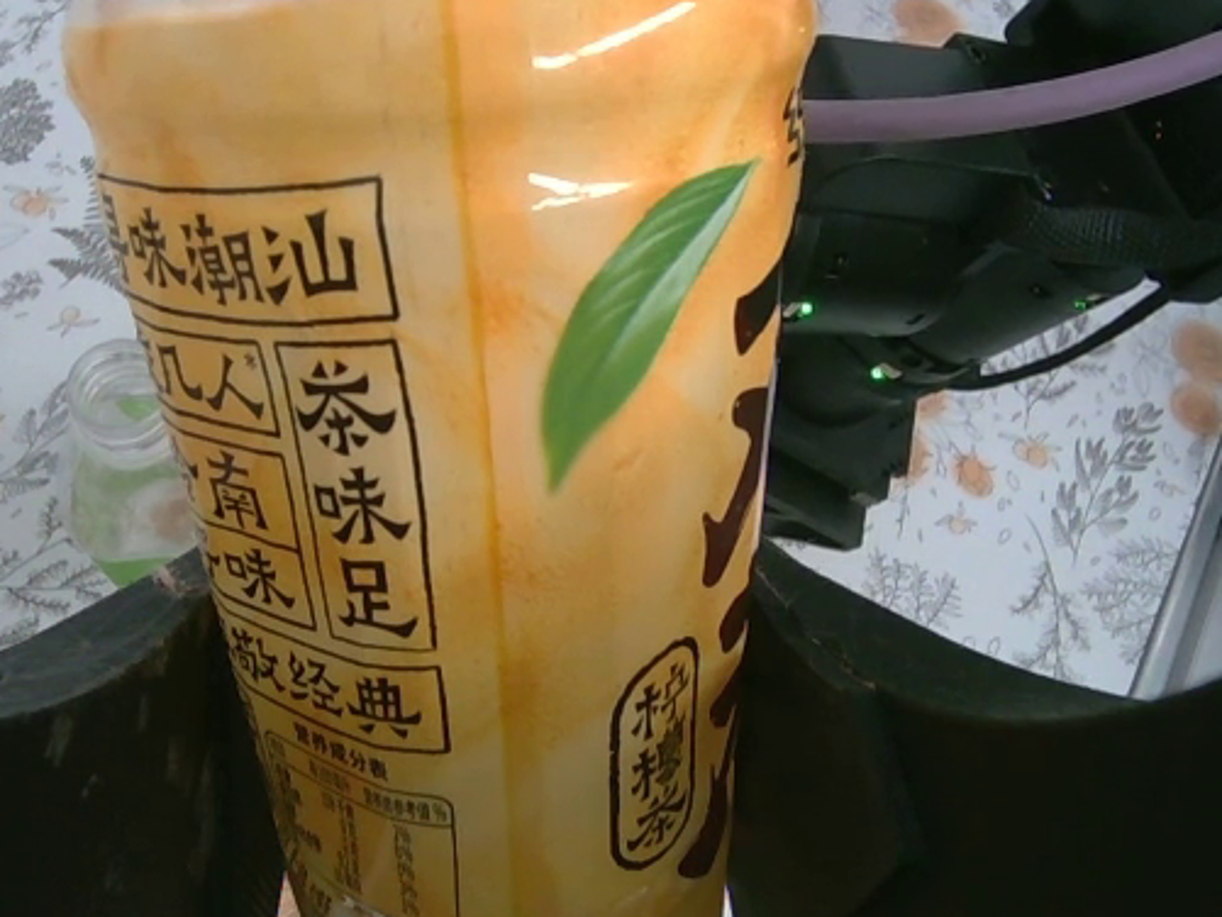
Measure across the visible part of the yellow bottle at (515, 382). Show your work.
Physical size ≈ 5.8 cm
Endpoints: (157, 382), (774, 382)
Size in the image = 774 - 157 = 617 px
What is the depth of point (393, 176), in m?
0.069
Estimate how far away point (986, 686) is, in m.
0.080
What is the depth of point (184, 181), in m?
0.073
